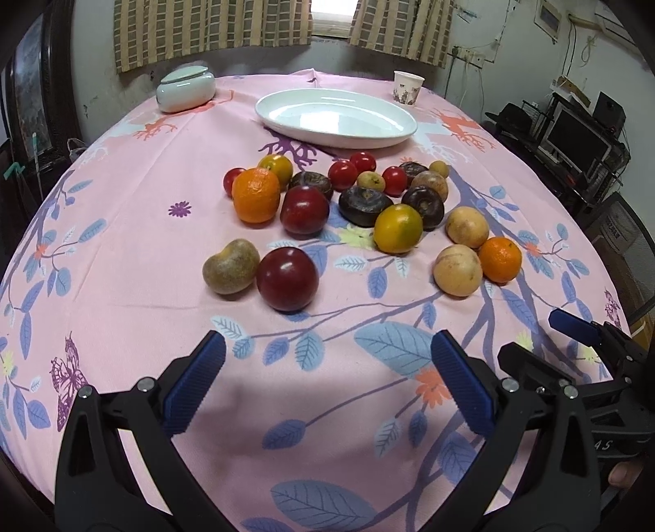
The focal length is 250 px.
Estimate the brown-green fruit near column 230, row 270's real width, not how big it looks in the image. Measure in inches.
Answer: 1.1 inches
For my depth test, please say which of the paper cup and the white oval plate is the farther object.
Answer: The paper cup
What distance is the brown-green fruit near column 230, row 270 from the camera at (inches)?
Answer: 5.6 inches
